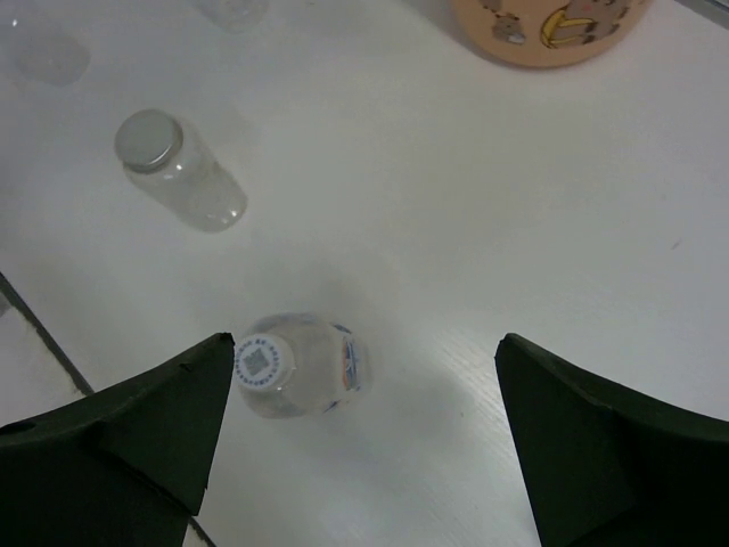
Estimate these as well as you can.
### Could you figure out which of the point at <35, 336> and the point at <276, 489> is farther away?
The point at <35, 336>.

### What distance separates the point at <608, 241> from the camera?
41 cm.

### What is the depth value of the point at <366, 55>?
49 cm.

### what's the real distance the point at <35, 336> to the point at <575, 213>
56 cm.

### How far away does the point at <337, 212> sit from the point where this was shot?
46 cm.

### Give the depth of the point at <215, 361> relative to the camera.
13 cm.

